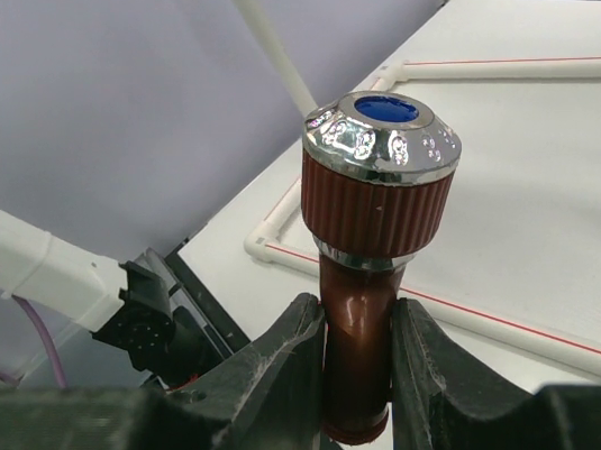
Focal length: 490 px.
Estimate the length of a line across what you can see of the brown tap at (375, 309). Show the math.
Physical span ~ 9.0 cm
Edges: (371, 440), (383, 93)
Span in pixels = sqrt((383 - 371)**2 + (440 - 93)**2) = 347 px
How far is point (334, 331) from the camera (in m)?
0.13
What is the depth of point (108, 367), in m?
0.66
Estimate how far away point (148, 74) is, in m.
0.70
